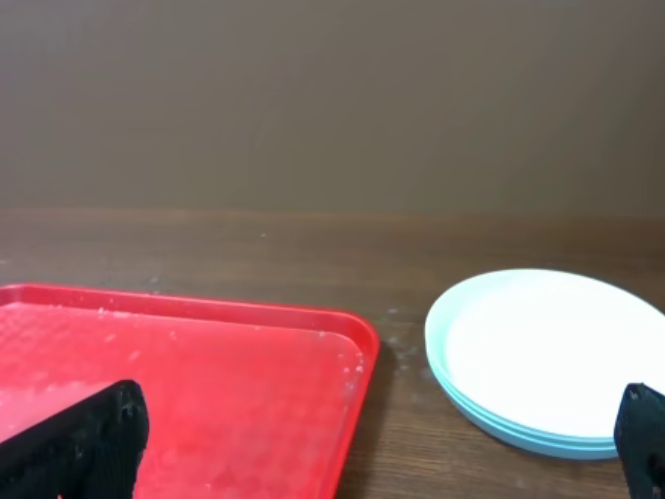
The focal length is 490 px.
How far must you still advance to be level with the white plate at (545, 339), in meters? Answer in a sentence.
The remaining forward travel before the fingers are even with the white plate at (545, 339) is 0.252 meters.
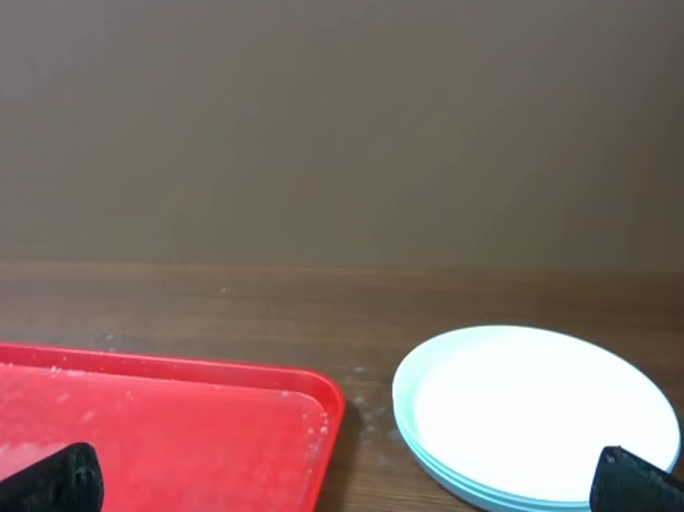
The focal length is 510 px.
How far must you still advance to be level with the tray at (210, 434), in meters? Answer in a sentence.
The remaining forward travel before the fingers are even with the tray at (210, 434) is 0.223 meters.
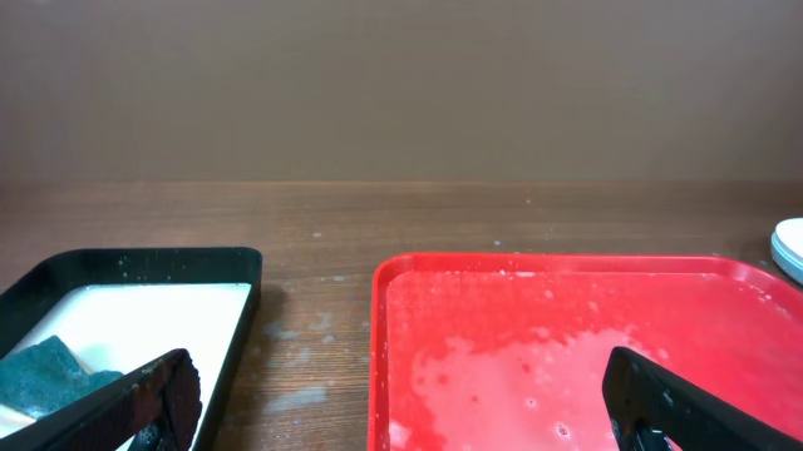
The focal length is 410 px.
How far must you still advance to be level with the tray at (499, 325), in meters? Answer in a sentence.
The remaining forward travel before the fingers are even with the tray at (499, 325) is 0.207 meters.
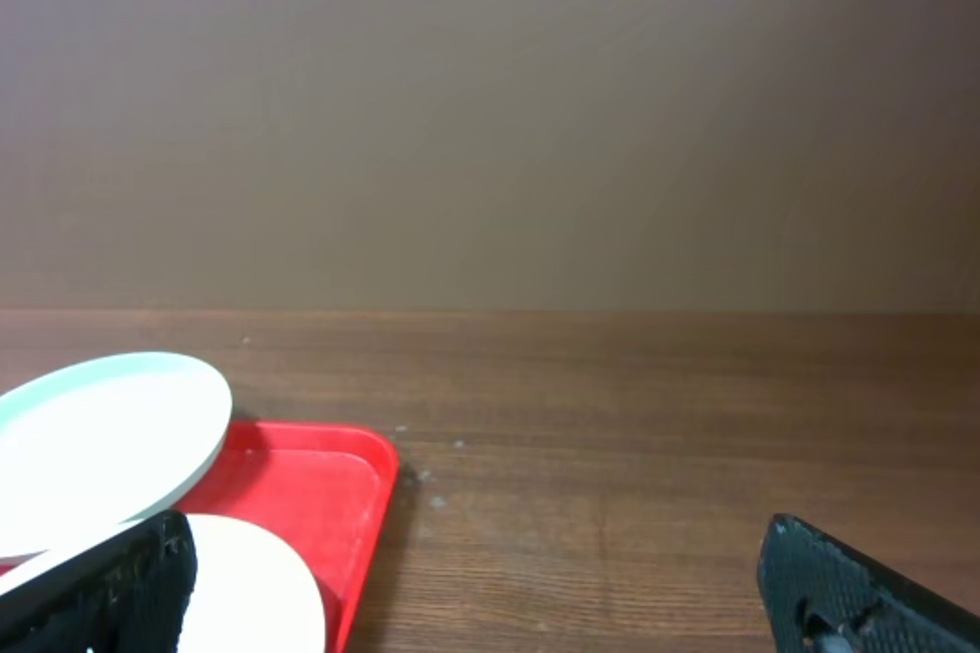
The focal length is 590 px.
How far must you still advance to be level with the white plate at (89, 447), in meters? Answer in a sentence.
The remaining forward travel before the fingers are even with the white plate at (89, 447) is 0.261 meters.
